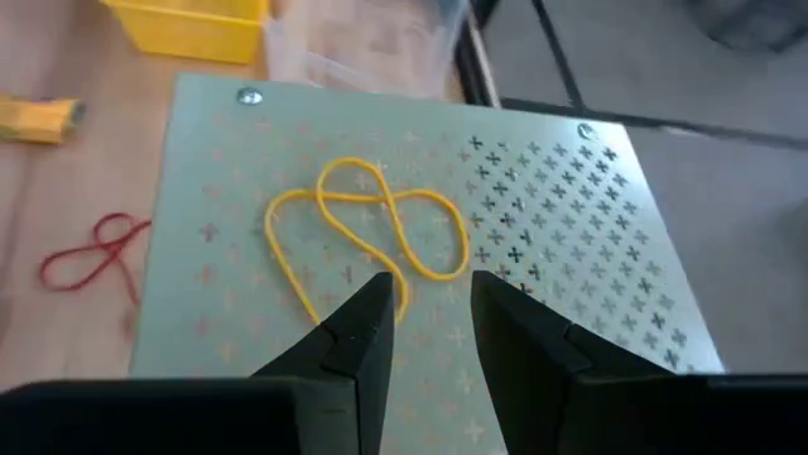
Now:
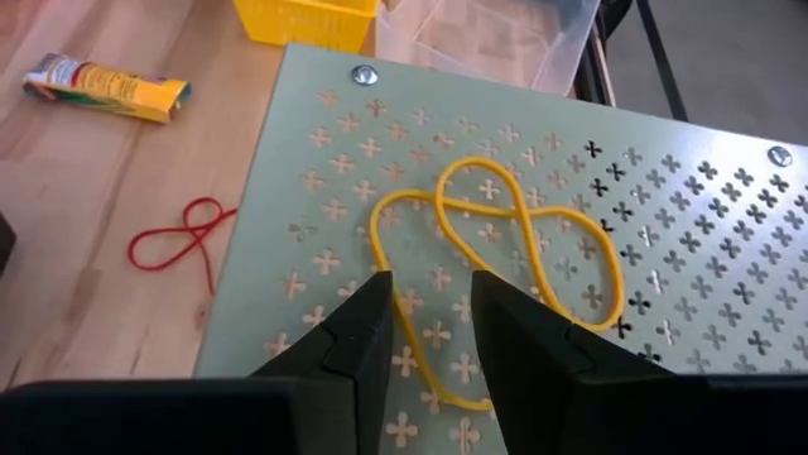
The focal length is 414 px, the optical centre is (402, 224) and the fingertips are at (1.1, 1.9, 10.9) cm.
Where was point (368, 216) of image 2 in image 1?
[263, 215]
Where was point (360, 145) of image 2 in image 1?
[251, 158]
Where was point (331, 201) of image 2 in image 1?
[231, 207]
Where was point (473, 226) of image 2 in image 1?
[350, 212]
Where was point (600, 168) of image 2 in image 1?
[450, 154]
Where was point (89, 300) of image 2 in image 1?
[5, 326]
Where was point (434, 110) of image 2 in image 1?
[312, 121]
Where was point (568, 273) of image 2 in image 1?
[427, 241]
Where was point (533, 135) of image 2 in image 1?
[395, 133]
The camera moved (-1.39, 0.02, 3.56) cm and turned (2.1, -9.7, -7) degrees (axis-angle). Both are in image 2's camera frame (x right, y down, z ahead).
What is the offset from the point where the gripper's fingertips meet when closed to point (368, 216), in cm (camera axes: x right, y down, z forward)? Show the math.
In image 1: (263, 215)
Lens distortion: small
With the camera's turn undone = (263, 215) rotated by (-2.1, 9.7, 7) degrees = (338, 218)
Shift in x = 338 - 368 = -30 px
Pixels from centre = 338 - 402 = -64 px
Depth = (focal length * move right - pixels from centre * move ahead) / shift = (414 * (-1.39) - (-64) * 3.56) / (-30) = (-575.46 - (-227.84)) / (-30) = -347.62 / (-30) = 11.6 cm
Right of the camera = (x - centre x) * depth / focal length = (368 - 402) * 11.6 / 414 = -1.0 cm
Down from the camera = (y - centre y) * depth / focal length = (216 - 224) * 11.6 / 414 = -0.2 cm
From the fingertips = (right, down, depth) - fingertips = (-1.0, -0.2, 11.6) - (1.1, 1.9, 10.9) = (-2.1, -2.1, 0.7) cm
If I closed now, would that point be between the fingertips? maybe
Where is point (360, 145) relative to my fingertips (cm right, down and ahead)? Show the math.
In image 1: (251, 158)
Lens distortion: small
With the camera's turn undone = (251, 158) rotated by (-2.1, 9.7, 7) degrees = (335, 163)
Shift in x = 335 - 360 = -25 px
Pixels from centre = 335 - 402 = -67 px
Depth = (focal length * move right - pixels from centre * move ahead) / shift = (414 * (-1.39) - (-67) * 3.56) / (-25) = (-575.46 - (-238.52)) / (-25) = -336.94 / (-25) = 13.5 cm
Right of the camera = (x - centre x) * depth / focal length = (360 - 402) * 13.5 / 414 = -1.4 cm
Down from the camera = (y - centre y) * depth / focal length = (145 - 224) * 13.5 / 414 = -2.6 cm
From the fingertips = (right, down, depth) - fingertips = (-1.4, -2.6, 13.5) - (1.1, 1.9, 10.9) = (-2.5, -4.5, 2.6) cm
If I closed now, would that point be between the fingertips? no
